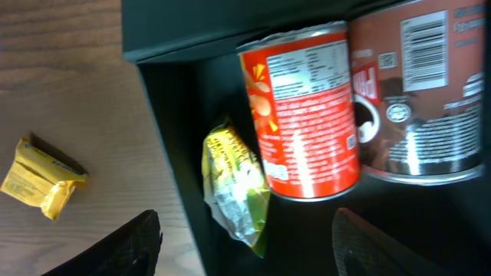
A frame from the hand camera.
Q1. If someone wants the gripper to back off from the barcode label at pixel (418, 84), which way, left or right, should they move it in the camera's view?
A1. left

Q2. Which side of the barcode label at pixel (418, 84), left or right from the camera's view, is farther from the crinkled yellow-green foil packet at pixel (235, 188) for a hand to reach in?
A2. right

